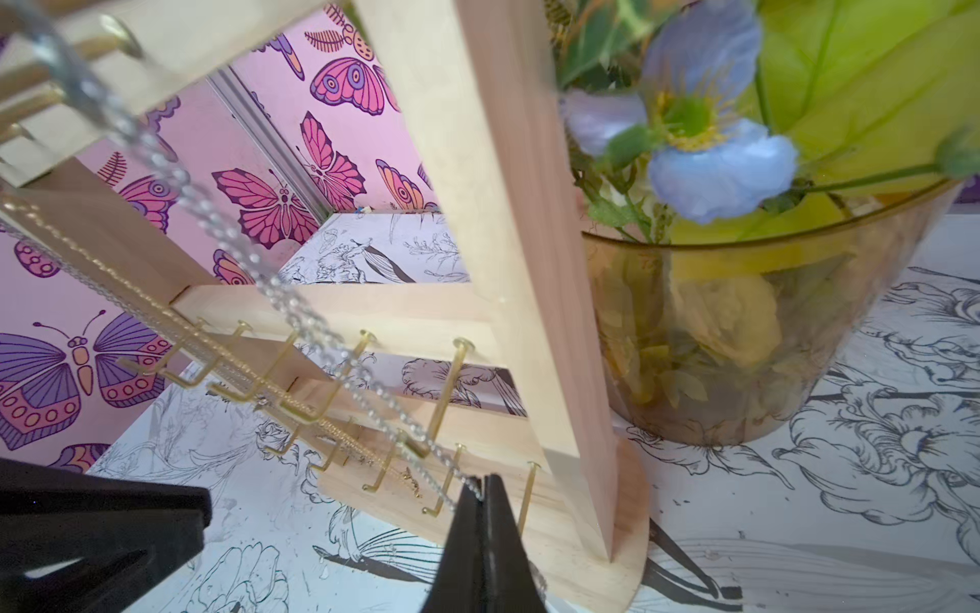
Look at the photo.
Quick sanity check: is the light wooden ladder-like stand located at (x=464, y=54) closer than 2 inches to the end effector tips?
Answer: nope
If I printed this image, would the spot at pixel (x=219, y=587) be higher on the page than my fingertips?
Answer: nope
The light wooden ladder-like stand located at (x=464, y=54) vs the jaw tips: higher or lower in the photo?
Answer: higher
